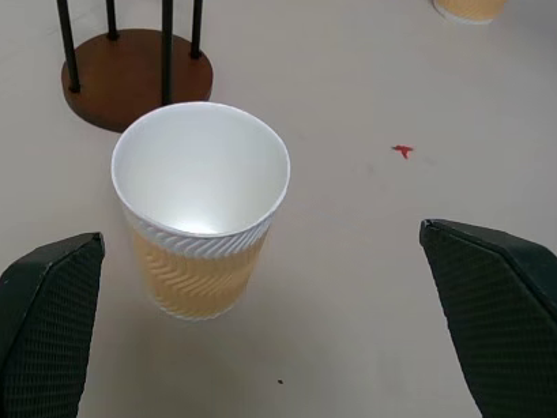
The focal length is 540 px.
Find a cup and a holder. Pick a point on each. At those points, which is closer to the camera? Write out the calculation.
Cup: at (200, 169), depth ≈ 23.4 cm
Holder: at (136, 71), depth ≈ 35.1 cm
Comparison: 23.4 < 35.1
Closer: cup
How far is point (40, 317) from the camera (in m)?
0.073
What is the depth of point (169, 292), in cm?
23.3
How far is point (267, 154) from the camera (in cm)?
21.5
